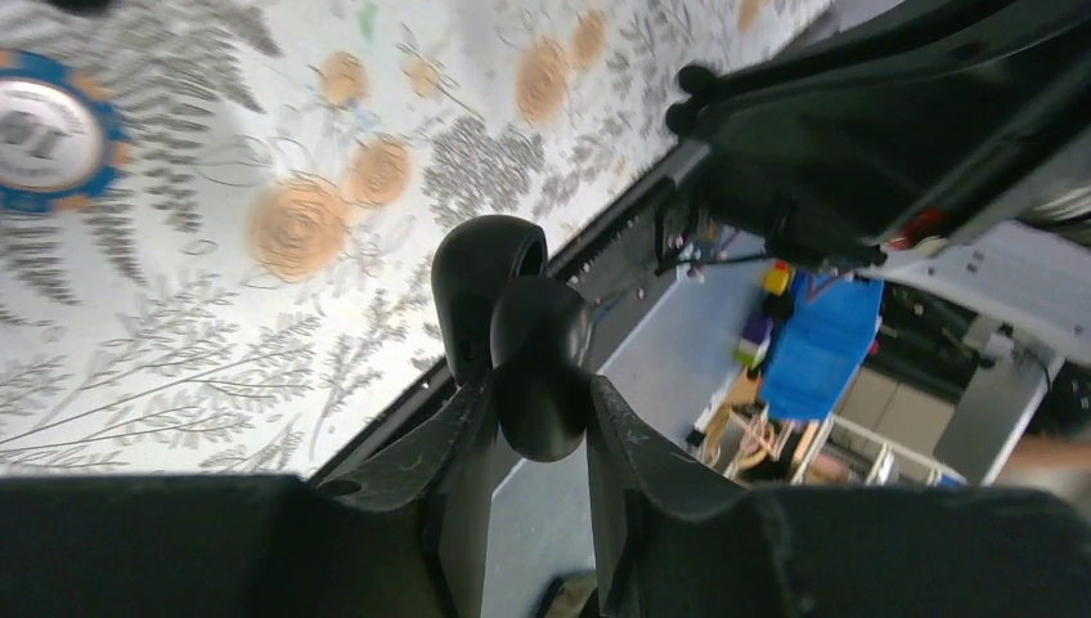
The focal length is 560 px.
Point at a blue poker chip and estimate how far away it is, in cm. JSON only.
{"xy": [62, 134], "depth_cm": 14.4}
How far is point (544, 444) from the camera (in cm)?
13.3
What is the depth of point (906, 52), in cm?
18.5
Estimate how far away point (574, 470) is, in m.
0.535
